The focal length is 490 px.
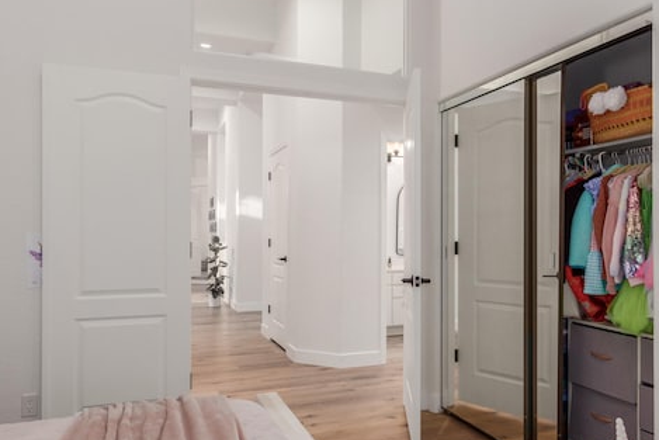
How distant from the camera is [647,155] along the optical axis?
2573mm

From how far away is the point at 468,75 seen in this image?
3.13m

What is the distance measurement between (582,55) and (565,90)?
33 cm

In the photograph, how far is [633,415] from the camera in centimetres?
235

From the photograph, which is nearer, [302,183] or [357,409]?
[357,409]

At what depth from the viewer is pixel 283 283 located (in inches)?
205

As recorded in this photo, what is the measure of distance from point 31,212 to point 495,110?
267 cm

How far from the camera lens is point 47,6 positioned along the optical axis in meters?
2.62

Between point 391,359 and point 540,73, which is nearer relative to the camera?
point 540,73

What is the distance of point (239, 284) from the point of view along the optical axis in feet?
24.6

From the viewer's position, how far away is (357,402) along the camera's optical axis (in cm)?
347

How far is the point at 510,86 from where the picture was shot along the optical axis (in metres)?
2.79

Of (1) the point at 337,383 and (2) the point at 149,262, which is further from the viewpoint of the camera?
(1) the point at 337,383

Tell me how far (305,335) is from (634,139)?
3140mm

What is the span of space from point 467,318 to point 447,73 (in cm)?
162

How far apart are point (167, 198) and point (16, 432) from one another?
5.11 ft

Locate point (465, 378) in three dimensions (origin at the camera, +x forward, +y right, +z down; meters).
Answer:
(3.11, 0.87, 1.02)

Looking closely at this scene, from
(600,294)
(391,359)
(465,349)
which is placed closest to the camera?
(600,294)

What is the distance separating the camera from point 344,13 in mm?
3793

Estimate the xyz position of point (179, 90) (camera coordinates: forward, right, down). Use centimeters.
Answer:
(283, -88, -75)

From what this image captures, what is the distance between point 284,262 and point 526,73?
3.22 meters

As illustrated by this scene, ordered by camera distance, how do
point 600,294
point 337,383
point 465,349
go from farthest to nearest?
point 337,383 > point 465,349 > point 600,294

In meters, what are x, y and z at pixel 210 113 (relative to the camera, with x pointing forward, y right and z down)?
(9.26, -2.28, -2.02)
